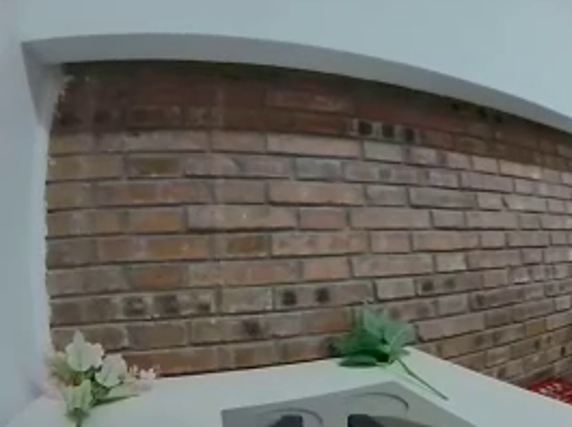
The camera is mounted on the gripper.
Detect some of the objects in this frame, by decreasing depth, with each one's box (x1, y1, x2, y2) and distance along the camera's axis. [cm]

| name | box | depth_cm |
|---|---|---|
| green artificial leaf | [354, 308, 391, 343] | 69.9 |
| white artificial flower | [95, 354, 130, 388] | 47.9 |
| white artificial flower | [65, 332, 104, 373] | 45.6 |
| white artificial flower | [65, 380, 95, 416] | 40.0 |

